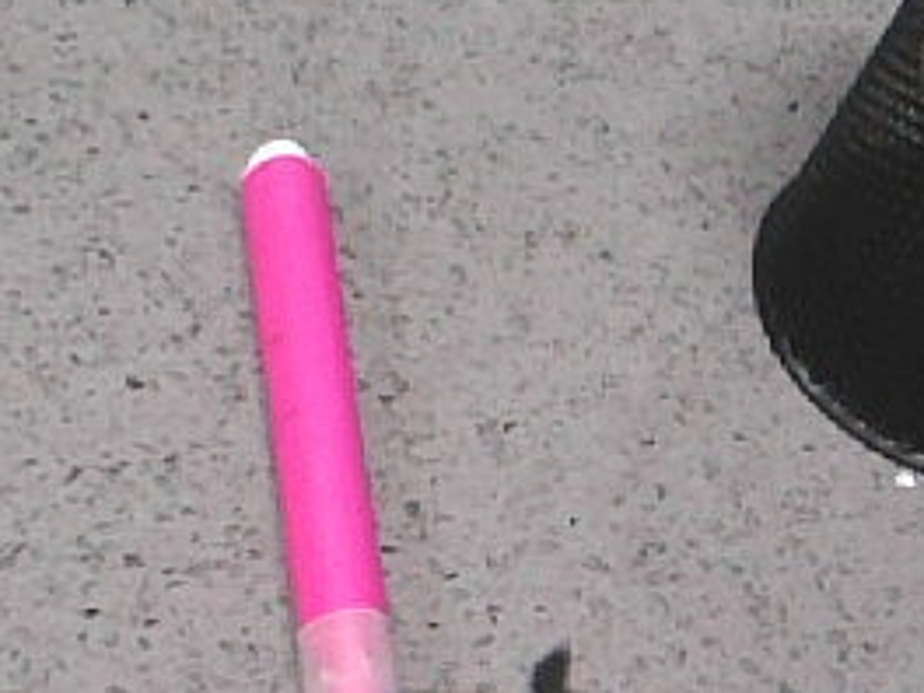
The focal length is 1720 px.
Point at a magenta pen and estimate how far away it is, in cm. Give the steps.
Location: (344, 652)
Opposite edges: (283, 483), (366, 473)
Apparent span = √((366 - 283)² + (483 - 473)²) = 84 px
Actual span ≈ 1.4 cm
Distance from the camera = focal length × actual span / apparent span = 1720 × 1.4 / 84 = 28.7 cm
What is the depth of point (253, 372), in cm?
31.1
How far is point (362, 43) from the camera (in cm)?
36.0
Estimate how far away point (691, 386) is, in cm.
33.1
